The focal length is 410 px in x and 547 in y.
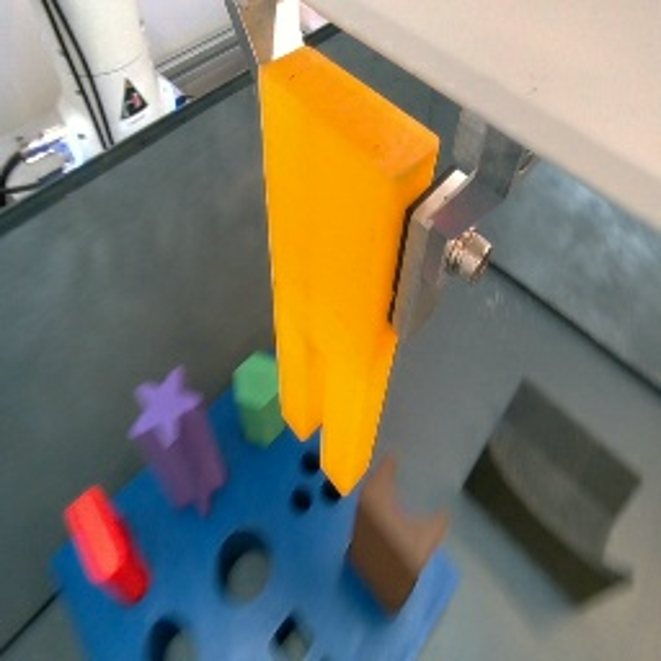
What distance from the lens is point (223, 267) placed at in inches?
16.35

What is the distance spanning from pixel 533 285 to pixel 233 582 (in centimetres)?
42.7

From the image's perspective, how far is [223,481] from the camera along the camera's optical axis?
340 mm

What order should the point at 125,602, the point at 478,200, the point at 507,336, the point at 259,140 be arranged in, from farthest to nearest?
the point at 507,336, the point at 259,140, the point at 125,602, the point at 478,200

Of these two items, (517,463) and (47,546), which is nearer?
(47,546)

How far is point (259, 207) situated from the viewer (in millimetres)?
436

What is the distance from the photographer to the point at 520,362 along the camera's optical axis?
1.529 feet

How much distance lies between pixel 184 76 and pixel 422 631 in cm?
82.4

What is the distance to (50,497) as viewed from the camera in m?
0.340

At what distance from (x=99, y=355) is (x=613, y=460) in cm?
47.7

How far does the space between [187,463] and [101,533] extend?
0.219 feet

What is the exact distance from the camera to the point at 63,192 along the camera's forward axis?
0.344 m

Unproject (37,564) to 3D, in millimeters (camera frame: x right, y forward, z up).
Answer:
(-239, 336, -145)

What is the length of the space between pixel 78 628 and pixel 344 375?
0.272 m

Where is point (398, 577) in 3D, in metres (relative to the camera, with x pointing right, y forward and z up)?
(0.047, 0.246, -0.112)

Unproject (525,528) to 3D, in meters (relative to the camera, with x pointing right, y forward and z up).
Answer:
(0.176, 0.348, -0.127)

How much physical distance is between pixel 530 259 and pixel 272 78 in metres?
0.478

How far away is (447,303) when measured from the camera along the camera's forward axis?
0.506 m

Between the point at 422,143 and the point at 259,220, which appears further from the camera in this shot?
the point at 259,220

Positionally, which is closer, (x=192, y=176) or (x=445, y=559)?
(x=445, y=559)

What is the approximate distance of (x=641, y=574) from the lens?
1.184 feet

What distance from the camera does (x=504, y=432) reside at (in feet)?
1.371

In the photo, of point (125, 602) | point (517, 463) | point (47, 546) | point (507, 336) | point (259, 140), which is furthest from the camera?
point (507, 336)
